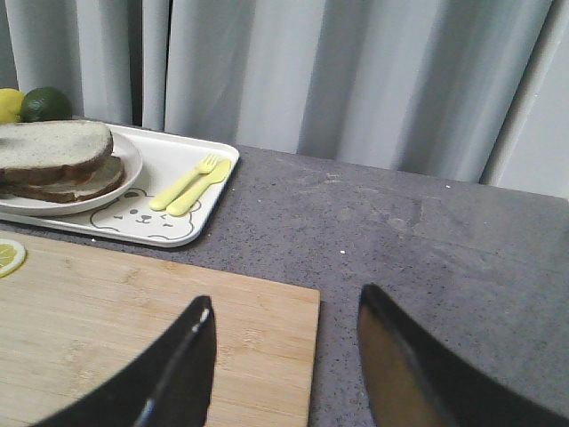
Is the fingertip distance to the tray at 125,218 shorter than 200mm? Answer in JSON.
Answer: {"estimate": false}
